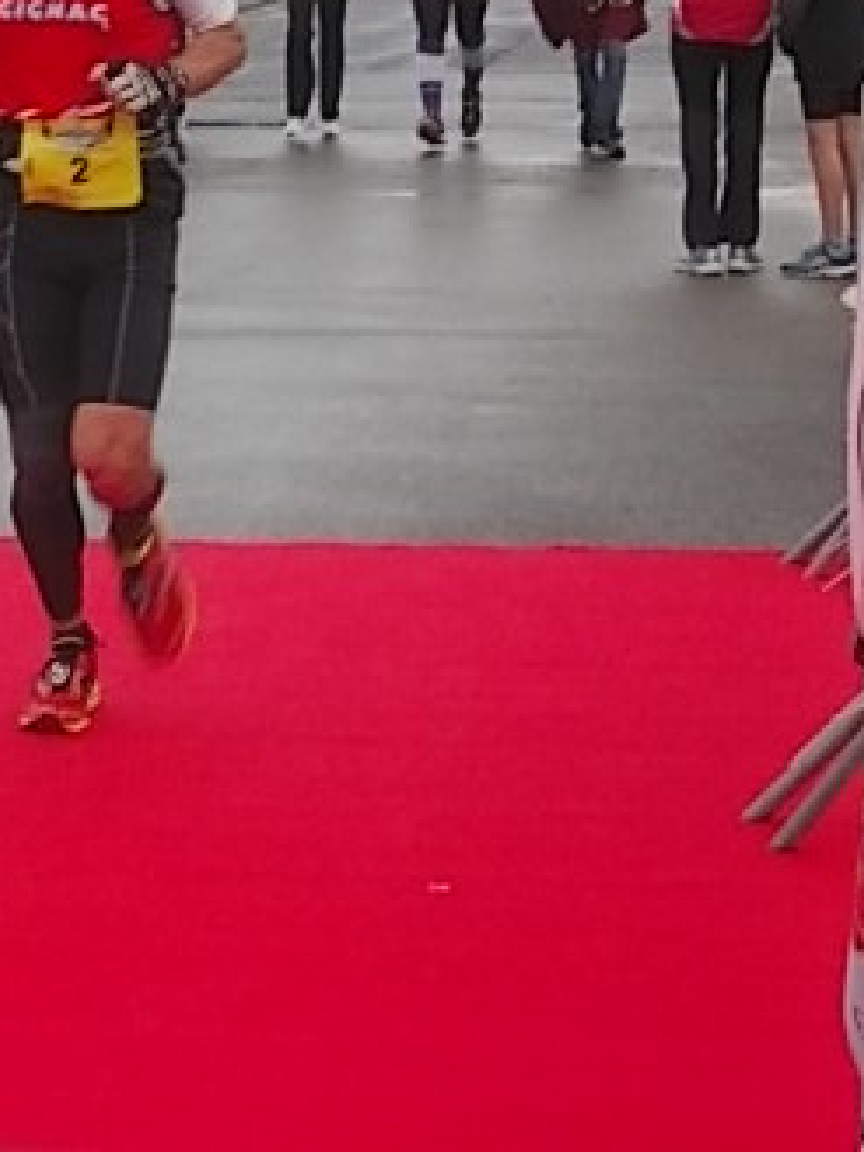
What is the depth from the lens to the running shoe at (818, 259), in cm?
1612.0
